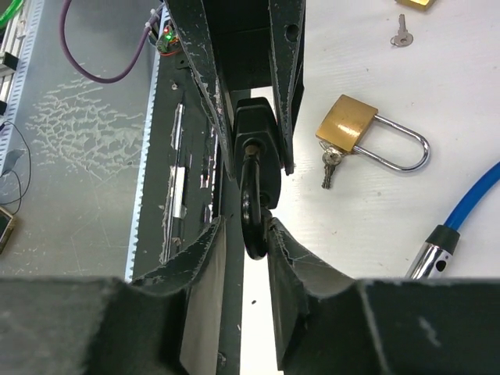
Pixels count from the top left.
How far is the brass padlock at [349, 117] from the end of the gripper fingers in cm? Answer in JSON.
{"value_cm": 23.5}
Lateral offset direction of the thin metal key at [403, 39] relative to the TCP: left or right? Answer in JSON.
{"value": "right"}
how far forward along the gripper's pointing direction is the thin metal key at [403, 39] relative to the finger tips
In cm, please. Answer in JSON.
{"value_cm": 27.2}
